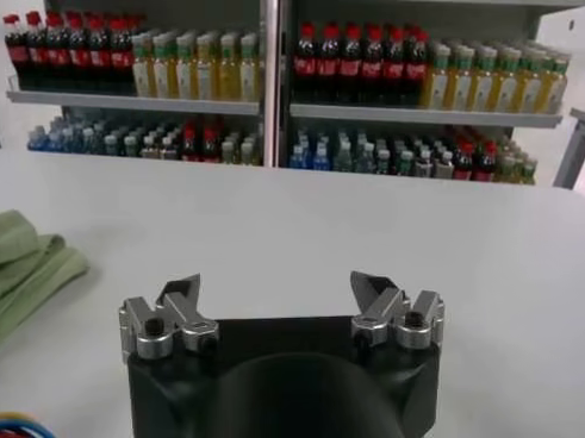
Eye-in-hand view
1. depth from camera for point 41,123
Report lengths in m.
about 1.64 metres
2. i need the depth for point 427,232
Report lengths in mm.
about 431 millimetres
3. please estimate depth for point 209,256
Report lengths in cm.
about 37 centimetres
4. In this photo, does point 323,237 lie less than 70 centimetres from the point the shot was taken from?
yes
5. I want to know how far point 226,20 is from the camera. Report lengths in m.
about 1.51 metres
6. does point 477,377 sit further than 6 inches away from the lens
yes
